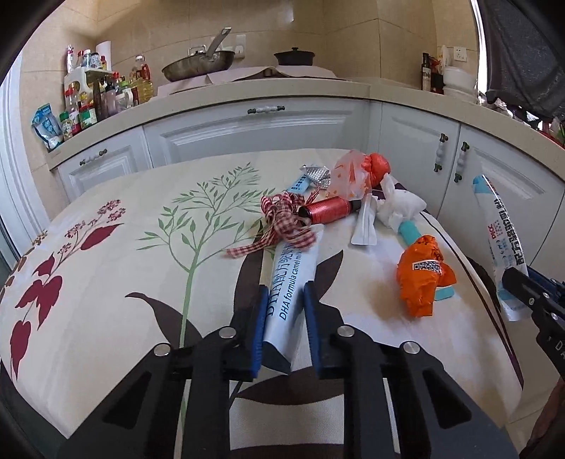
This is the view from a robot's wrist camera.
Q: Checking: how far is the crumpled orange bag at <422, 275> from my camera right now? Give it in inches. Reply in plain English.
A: In this image, the depth of the crumpled orange bag at <422, 275> is roughly 4.6 inches.
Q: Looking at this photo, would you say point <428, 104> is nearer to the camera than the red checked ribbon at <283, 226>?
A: No
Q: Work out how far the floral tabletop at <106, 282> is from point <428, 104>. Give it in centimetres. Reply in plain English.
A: Measured in 3D, the distance from the floral tabletop at <106, 282> to point <428, 104> is 76.6 centimetres.
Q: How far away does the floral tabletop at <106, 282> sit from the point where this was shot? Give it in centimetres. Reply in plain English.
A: Seen from the camera, the floral tabletop at <106, 282> lies at a depth of 15.9 centimetres.
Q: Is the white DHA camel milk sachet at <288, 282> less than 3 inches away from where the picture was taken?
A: No
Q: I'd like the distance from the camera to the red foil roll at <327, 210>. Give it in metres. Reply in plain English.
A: Looking through the camera, the red foil roll at <327, 210> is about 0.203 metres away.
